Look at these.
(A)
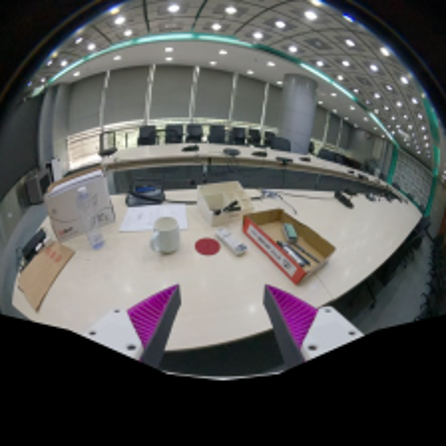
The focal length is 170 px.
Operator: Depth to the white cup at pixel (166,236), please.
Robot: 0.513 m
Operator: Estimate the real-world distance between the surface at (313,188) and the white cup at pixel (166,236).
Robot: 2.970 m
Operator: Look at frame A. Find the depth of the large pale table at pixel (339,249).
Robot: 0.675 m
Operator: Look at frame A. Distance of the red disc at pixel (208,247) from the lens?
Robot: 0.613 m
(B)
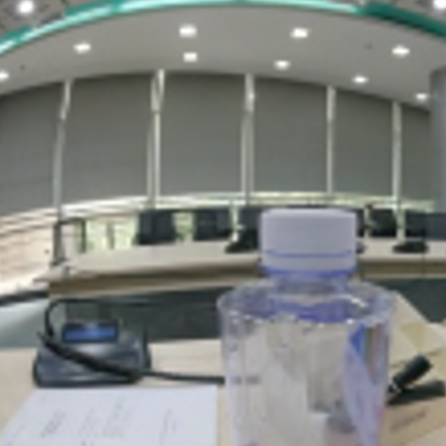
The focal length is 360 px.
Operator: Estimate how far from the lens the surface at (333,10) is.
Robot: 3.024 m
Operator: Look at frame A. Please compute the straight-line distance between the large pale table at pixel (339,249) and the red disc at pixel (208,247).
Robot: 0.601 m
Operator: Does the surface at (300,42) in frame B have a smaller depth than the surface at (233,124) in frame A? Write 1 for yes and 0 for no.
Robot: 1
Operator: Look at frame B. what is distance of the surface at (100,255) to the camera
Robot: 2.200 m
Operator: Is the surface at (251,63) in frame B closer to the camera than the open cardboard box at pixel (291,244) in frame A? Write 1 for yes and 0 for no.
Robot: 0
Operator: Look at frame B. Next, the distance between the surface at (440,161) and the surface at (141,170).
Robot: 3.975 m
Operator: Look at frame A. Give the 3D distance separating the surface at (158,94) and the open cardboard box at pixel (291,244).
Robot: 5.287 m
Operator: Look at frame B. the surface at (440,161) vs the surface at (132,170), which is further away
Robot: The surface at (132,170)
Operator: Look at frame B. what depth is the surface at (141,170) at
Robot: 4.968 m
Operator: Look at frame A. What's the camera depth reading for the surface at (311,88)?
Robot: 3.094 m
